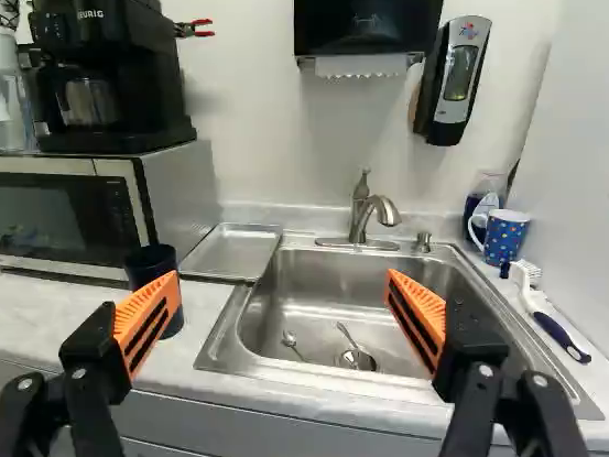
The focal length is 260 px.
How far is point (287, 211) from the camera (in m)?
0.905
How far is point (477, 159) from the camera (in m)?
0.779
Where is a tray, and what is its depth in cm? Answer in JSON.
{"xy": [234, 253], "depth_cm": 76.4}
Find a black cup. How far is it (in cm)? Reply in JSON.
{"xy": [161, 253], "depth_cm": 49.9}
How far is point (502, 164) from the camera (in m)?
0.766
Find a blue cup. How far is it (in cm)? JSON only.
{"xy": [508, 226], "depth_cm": 66.0}
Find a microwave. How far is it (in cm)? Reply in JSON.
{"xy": [67, 215], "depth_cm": 56.4}
